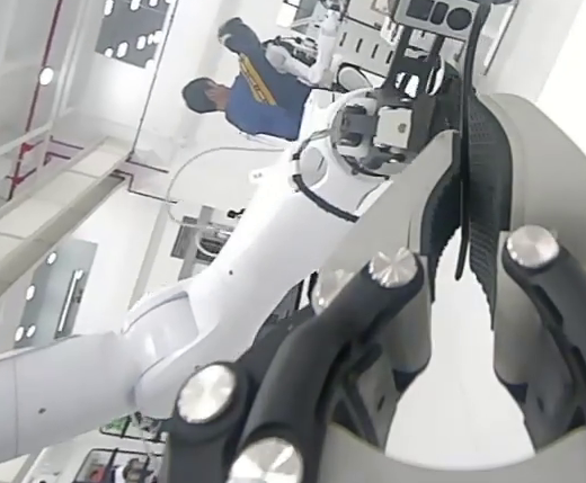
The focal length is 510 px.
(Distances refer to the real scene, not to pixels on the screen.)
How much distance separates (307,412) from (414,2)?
307 millimetres

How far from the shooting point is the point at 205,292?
0.575 m

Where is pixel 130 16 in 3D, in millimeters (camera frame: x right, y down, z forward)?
(-2006, -2912, 6890)

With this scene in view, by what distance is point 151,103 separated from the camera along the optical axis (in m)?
7.344

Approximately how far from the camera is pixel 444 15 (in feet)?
1.012

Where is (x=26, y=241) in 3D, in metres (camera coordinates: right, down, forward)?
(-2.862, -0.161, 7.252)

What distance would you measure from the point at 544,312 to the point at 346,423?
3.3 centimetres

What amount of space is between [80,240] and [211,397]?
783.2 cm

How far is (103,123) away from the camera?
25.035ft

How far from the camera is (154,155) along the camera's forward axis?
7592 mm

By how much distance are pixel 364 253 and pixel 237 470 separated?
0.039m

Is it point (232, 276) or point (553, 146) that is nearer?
point (553, 146)

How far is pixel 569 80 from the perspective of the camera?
56.3cm

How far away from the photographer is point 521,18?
2405mm

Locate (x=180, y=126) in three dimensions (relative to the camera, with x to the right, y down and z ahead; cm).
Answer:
(-142.8, -161.2, 740.6)

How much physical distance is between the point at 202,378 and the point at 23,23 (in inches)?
296.72

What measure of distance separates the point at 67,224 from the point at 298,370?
25.589ft

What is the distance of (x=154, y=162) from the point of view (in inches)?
299.48

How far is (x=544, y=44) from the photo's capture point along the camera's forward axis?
2.068 metres
